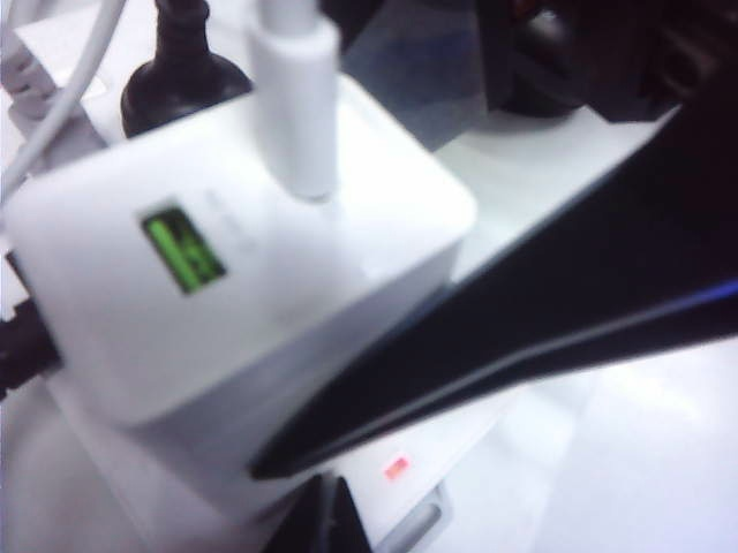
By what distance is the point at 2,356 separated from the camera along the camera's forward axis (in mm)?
98

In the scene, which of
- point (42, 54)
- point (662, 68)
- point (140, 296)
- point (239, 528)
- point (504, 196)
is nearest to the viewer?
point (140, 296)

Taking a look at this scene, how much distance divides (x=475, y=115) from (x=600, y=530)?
10.7 cm

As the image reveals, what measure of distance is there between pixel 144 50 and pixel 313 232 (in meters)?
0.139

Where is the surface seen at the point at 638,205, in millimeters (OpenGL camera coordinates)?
(21, 6, -42)

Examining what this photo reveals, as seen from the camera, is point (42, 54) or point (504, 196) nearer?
point (42, 54)

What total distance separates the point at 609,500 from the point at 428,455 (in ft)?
0.206

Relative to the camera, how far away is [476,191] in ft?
0.598

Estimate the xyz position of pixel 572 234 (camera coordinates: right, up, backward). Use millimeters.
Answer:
(16, 4, -44)

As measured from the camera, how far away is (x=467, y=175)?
186 millimetres

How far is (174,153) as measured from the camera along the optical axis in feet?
0.163

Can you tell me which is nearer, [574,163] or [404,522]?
[404,522]

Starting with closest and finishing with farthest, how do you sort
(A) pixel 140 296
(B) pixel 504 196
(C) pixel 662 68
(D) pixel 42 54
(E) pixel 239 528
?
1. (A) pixel 140 296
2. (C) pixel 662 68
3. (E) pixel 239 528
4. (D) pixel 42 54
5. (B) pixel 504 196

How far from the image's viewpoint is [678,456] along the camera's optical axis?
14.5 cm

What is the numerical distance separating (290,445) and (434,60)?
0.201 ft

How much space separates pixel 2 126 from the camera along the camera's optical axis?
0.499ft

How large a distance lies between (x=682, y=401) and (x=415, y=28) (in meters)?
0.135

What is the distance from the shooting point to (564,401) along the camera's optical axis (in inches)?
5.83

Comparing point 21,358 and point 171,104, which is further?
point 171,104

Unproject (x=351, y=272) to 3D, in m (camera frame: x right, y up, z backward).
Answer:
(-0.003, 0.000, -0.048)

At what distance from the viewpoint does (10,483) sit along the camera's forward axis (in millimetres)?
121

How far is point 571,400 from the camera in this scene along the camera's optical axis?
0.149 m

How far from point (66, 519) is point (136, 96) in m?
0.101
